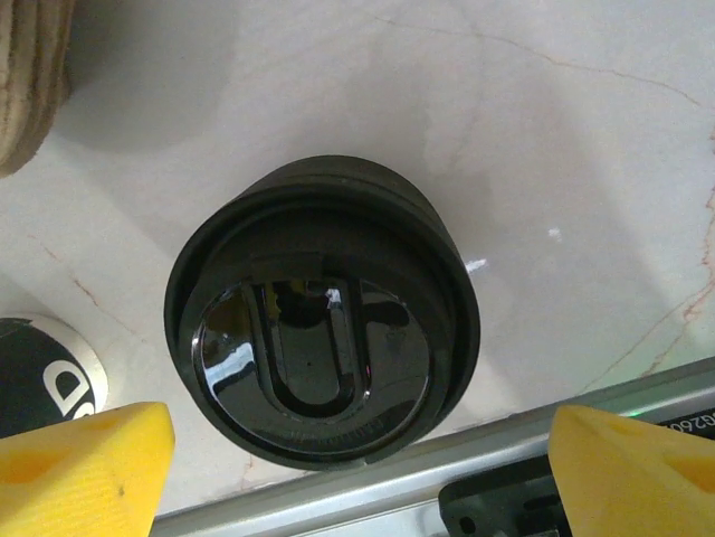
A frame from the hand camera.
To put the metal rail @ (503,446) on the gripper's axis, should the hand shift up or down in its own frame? Down
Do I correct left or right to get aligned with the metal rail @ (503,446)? Right
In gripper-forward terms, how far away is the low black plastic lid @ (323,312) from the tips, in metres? About 0.02 metres
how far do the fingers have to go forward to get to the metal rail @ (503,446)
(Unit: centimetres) About 7 centimetres
